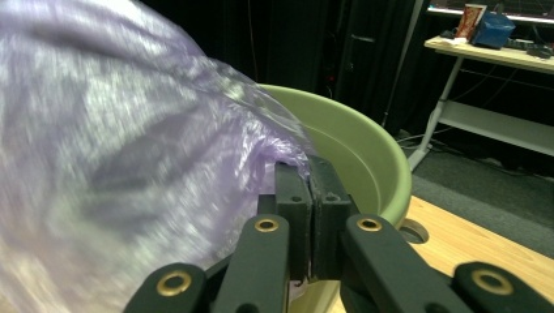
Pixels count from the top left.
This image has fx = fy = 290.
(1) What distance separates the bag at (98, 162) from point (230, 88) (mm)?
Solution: 80
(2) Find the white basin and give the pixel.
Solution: No white basin visible.
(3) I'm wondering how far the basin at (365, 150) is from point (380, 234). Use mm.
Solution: 169
